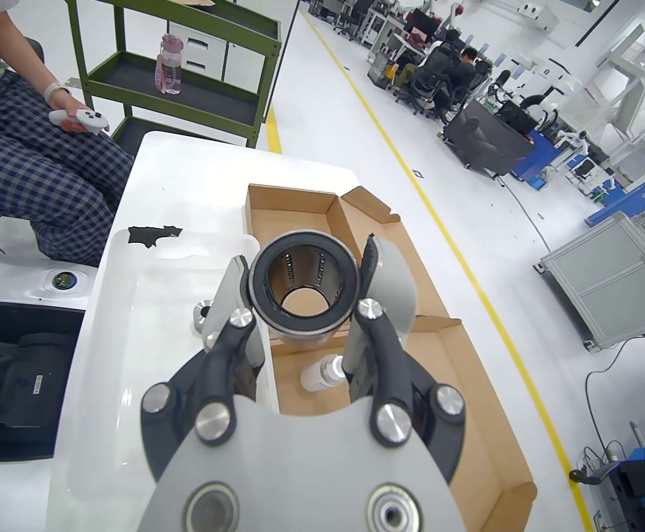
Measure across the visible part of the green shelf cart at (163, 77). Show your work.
Physical span ≈ 67.3 cm
Opposite edges: (79, 77), (272, 77)
Span in the image = 272 − 79 = 193 px
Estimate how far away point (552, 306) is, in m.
1.961
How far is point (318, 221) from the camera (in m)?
0.596
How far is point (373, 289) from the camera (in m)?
0.101
